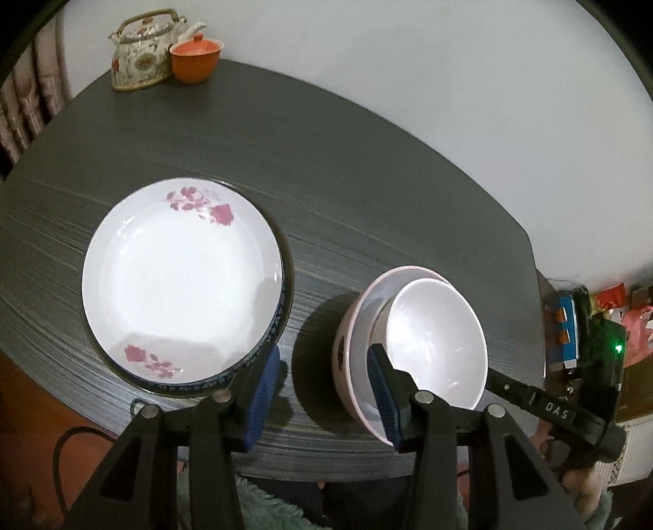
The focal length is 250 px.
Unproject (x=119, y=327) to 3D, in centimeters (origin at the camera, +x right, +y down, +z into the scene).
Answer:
(-17.8, 4.0, 16.6)

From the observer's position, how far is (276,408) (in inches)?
8.66

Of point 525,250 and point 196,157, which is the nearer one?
point 196,157

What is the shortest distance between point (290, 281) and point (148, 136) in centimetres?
27.2

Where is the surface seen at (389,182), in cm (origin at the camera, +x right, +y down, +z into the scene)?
(10.4, -15.8, 36.7)

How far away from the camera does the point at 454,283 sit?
0.372 meters

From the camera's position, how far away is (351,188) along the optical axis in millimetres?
329

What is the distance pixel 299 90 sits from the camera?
1.165 ft

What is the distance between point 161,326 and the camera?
0.187 metres

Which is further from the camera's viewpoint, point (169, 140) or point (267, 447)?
point (169, 140)

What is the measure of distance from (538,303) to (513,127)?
20.09 inches

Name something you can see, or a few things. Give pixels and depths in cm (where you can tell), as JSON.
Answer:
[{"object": "pink bowl", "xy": [351, 325]}, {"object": "orange lidded cup", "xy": [196, 61]}, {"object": "blue-rimmed plate", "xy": [274, 328], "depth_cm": 21.1}, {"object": "floral teapot", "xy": [142, 52]}, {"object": "white bowl", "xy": [437, 343], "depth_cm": 22.9}]

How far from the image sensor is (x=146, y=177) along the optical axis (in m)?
0.219

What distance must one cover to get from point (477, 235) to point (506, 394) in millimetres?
347

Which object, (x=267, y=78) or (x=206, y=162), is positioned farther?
(x=267, y=78)

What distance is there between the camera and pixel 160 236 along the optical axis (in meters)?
0.199

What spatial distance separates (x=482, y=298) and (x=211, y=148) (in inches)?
19.52

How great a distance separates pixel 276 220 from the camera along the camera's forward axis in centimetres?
27.0
